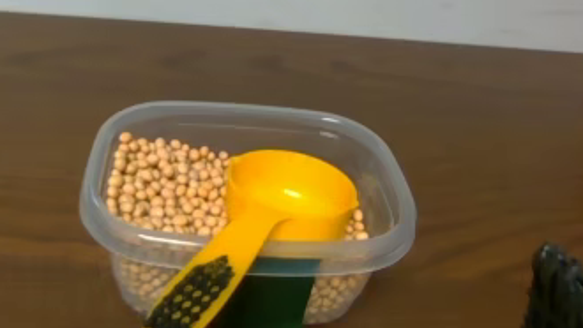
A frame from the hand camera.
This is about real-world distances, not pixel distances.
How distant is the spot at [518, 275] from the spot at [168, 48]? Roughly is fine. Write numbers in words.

Three hundred sixty-one millimetres.

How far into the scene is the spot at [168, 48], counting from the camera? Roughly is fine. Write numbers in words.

Five hundred forty-seven millimetres.

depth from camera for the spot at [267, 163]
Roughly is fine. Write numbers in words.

Three hundred nine millimetres.

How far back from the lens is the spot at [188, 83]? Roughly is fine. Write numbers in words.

Four hundred ninety-eight millimetres.

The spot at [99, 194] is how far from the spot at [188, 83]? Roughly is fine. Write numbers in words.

Two hundred fifty-six millimetres.

